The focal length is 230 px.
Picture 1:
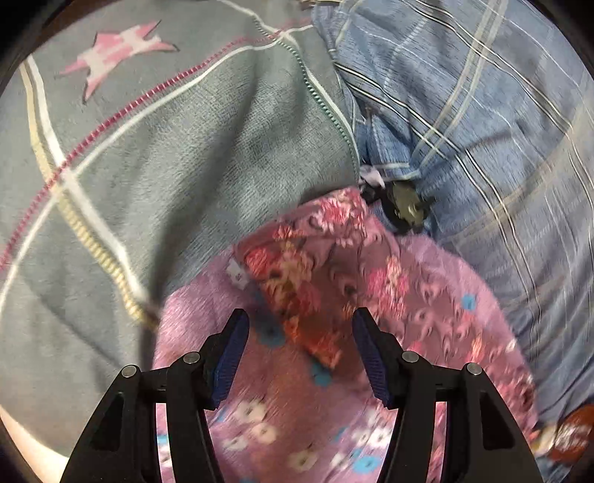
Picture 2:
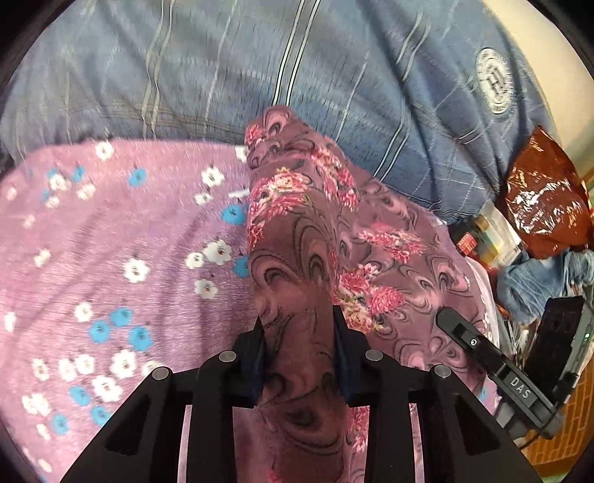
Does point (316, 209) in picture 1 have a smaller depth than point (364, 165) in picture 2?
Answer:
yes
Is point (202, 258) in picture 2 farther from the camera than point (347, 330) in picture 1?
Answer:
yes
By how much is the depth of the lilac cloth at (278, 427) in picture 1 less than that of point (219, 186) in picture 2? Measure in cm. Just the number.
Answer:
10.6
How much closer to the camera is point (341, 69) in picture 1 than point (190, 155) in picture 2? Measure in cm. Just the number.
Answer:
4.0
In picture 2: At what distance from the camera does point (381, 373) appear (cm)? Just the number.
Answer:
6.2
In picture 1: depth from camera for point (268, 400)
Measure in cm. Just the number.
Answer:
14.7
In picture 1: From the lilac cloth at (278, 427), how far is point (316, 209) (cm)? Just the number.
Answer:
17.6
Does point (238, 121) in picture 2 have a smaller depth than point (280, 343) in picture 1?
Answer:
no
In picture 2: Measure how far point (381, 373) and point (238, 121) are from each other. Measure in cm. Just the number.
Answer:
28.5
